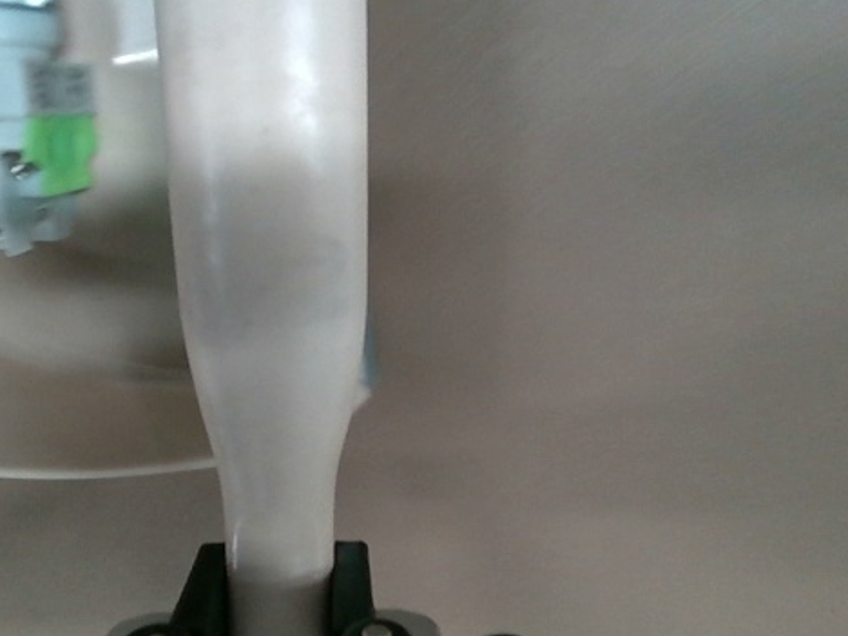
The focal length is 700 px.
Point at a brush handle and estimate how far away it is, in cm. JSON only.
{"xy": [270, 250], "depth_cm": 12.2}
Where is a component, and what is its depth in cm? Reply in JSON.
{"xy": [9, 142], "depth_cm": 17.3}
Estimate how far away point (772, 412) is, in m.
0.20
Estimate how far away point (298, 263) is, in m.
0.12
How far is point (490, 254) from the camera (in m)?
0.20
